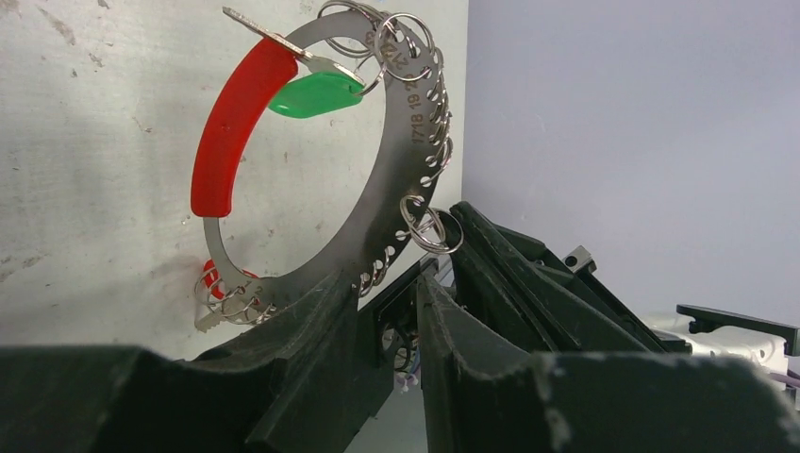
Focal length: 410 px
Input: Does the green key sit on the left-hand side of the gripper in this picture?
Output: yes
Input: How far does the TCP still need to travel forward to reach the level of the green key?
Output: Approximately 58 millimeters.
